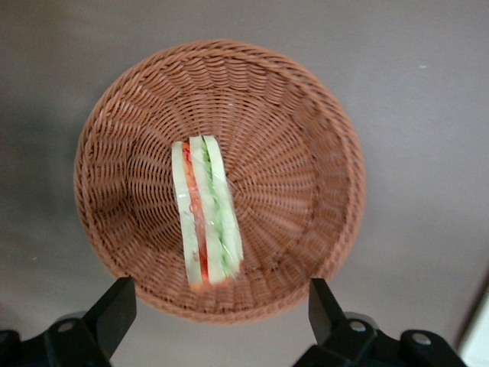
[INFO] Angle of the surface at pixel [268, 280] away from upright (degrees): 32°
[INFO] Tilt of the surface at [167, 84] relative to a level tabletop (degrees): 61°
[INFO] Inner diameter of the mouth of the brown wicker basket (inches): 10.7 inches
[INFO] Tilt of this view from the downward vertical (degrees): 12°
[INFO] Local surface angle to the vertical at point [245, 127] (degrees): 85°
